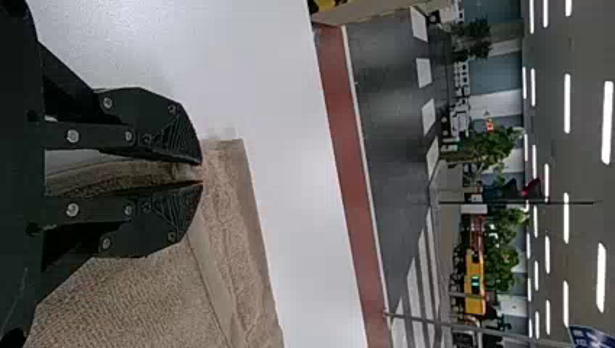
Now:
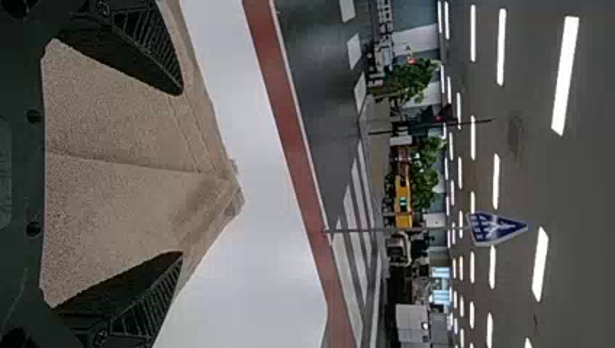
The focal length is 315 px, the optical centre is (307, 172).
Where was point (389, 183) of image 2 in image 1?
[458, 256]
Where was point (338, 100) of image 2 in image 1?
[408, 164]
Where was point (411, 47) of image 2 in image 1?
[490, 112]
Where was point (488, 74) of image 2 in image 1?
[586, 148]
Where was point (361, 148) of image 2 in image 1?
[430, 217]
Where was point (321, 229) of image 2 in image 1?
[379, 309]
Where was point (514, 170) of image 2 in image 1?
out of view
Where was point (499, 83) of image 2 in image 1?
[604, 161]
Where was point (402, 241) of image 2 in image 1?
[472, 328]
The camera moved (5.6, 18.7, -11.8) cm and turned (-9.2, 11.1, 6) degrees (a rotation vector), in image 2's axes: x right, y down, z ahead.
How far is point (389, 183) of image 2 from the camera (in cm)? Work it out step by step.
Match in image 1: (458, 256)
Lens distortion: small
Corrected for the turn = (458, 256) rotated by (9.2, -11.1, -6) degrees = (390, 188)
Shift in y = 188 - 183 = 5 px, too small to triangulate
Estimated depth ≈ 1001.1 cm
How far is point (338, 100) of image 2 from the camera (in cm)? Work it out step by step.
Match in image 1: (408, 164)
Lens distortion: small
Corrected for the turn = (408, 164) rotated by (9.2, -11.1, -6) degrees = (341, 107)
Shift in y = 107 - 100 = 7 px, too small to triangulate
Estimated depth ≈ 516.4 cm
